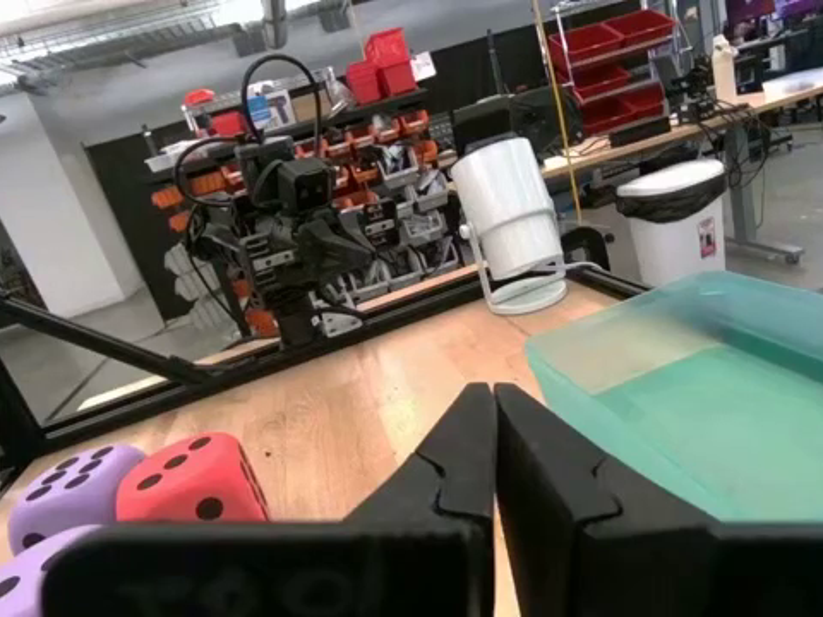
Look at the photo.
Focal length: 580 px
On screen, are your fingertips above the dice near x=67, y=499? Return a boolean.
True
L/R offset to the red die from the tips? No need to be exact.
Left 7 in
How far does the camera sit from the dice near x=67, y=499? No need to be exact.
16 in
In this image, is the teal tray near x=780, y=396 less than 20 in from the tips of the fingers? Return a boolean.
True
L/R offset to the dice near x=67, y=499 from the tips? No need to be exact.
Left 11 in
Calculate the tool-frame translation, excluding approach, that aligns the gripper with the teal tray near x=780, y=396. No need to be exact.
Right 10 in; down 6 in
